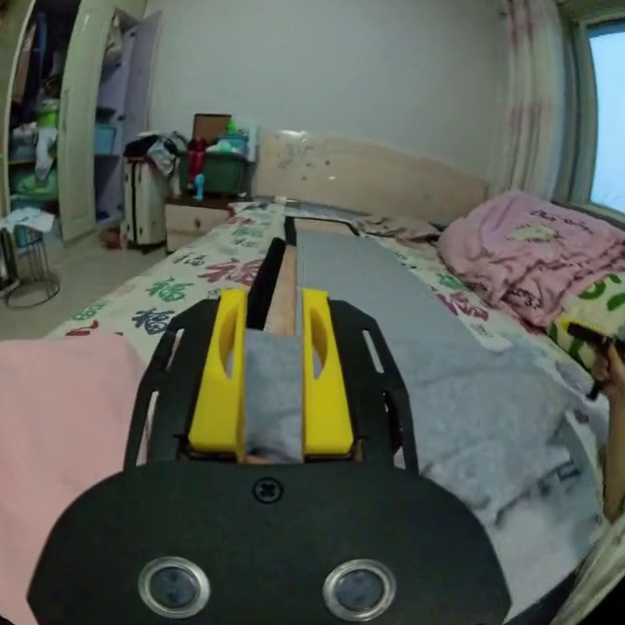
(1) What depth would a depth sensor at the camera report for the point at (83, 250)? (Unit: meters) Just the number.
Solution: 1.82
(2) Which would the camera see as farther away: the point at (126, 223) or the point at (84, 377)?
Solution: point at (126, 223)
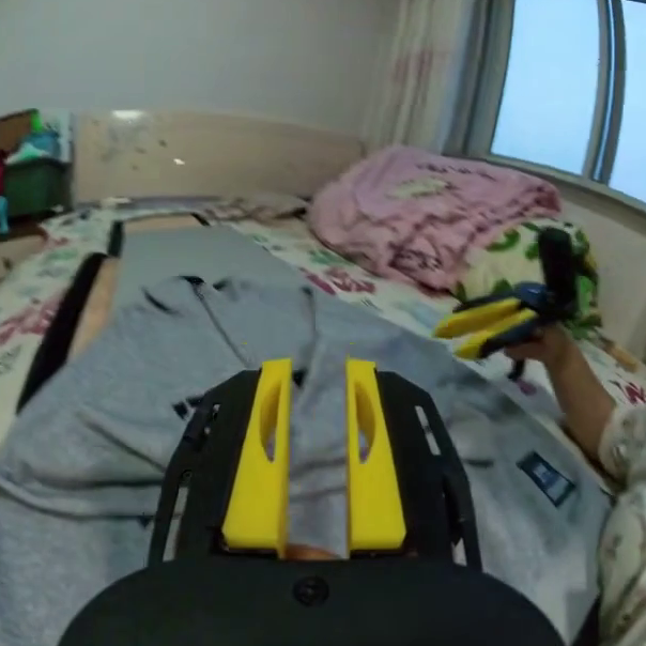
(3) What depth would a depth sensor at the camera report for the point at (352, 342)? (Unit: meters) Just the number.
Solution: 0.54
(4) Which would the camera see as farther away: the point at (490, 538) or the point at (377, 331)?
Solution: point at (377, 331)
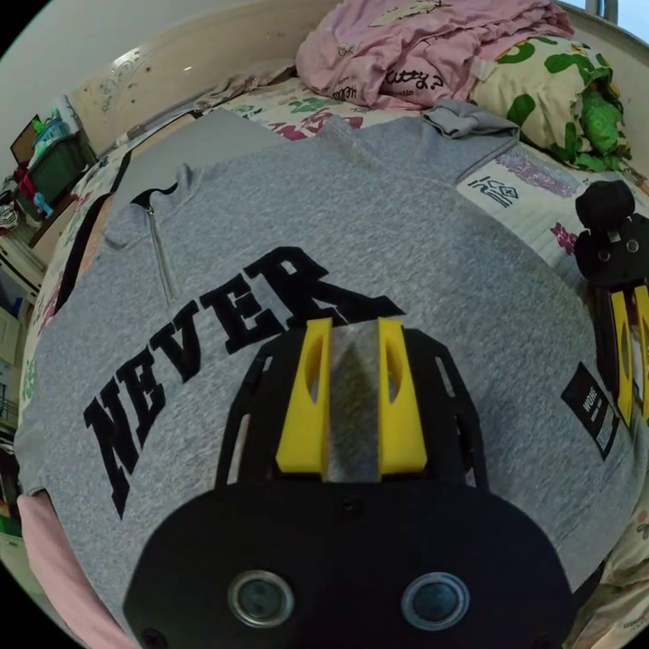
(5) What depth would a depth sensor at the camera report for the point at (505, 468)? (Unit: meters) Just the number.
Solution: 0.14
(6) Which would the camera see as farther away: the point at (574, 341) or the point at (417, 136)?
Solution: point at (417, 136)
